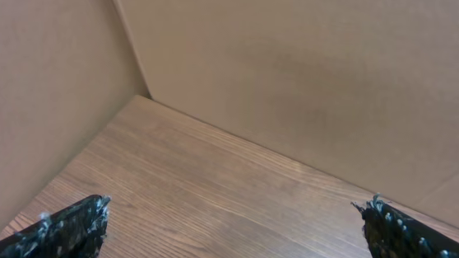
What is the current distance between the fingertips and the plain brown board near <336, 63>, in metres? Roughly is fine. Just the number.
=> 0.34
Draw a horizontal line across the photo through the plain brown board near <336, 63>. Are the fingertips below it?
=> yes
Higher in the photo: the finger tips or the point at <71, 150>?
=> the point at <71, 150>
